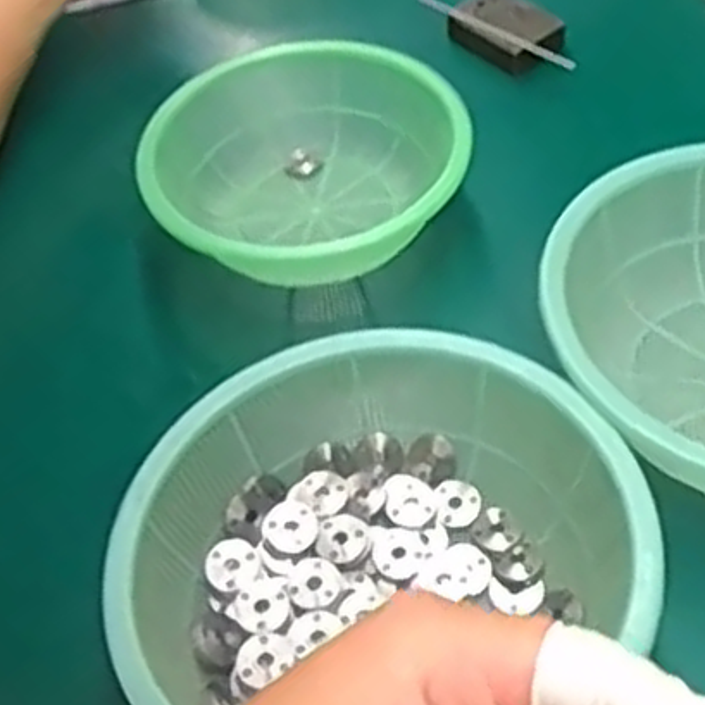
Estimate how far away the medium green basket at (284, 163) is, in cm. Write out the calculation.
Opposite edges: (136, 159), (471, 159)
Physical size ~ 17.4 cm
Size in the image = 471 - 136 = 335 px
Focal length ~ 1130 px
Depth = focal length * physical size / size in the image = 1130 * 17.4 / 335 = 58.7 cm
